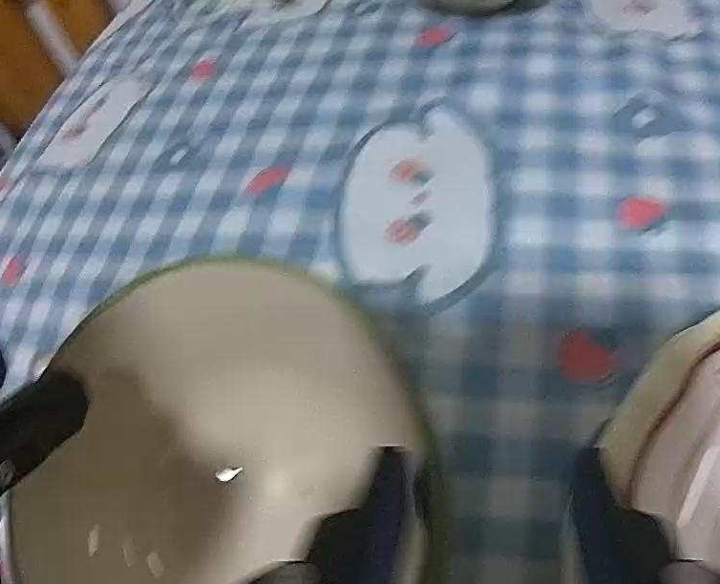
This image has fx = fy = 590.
Q: camera to pixel (708, 66) distance pls
Round it.
A: 28 cm.
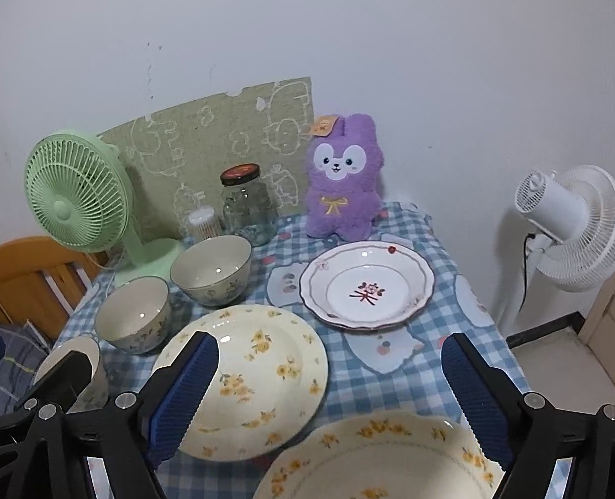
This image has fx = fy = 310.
Q: camera to pixel (165, 235) distance pls
Round it.
A: 66 cm.
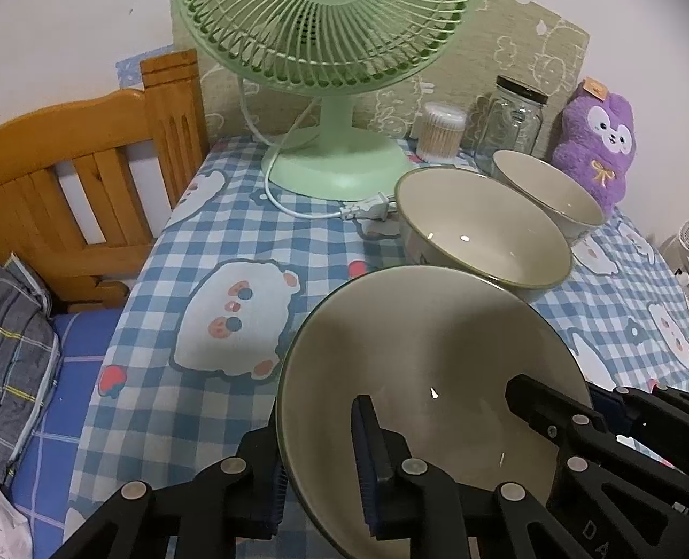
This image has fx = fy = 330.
Q: camera to pixel (205, 322) distance pls
Round it.
A: 20 cm.
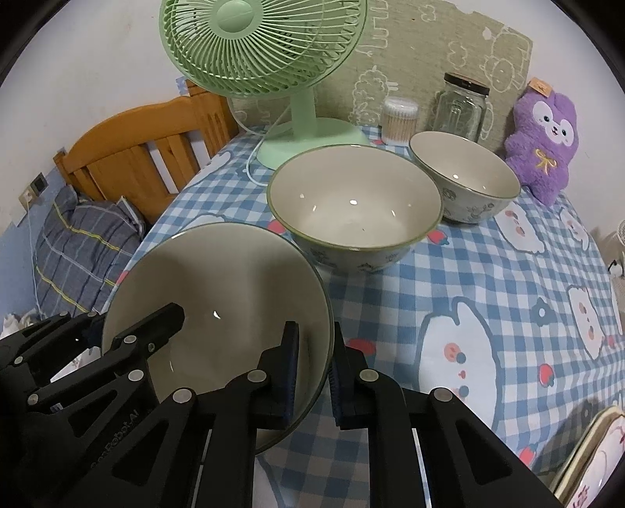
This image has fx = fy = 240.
Q: camera to pixel (430, 378) distance pls
Round it.
A: 14 cm.
